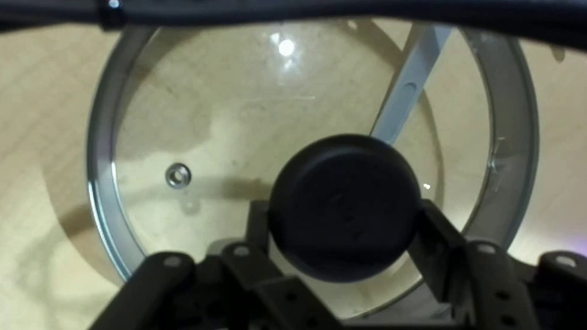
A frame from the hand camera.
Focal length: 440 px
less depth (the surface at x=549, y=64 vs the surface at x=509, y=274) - the surface at x=509, y=274
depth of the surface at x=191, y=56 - 22.5cm
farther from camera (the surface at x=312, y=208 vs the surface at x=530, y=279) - the surface at x=312, y=208
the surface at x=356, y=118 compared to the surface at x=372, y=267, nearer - the surface at x=372, y=267
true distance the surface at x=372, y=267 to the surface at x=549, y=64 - 25.6cm
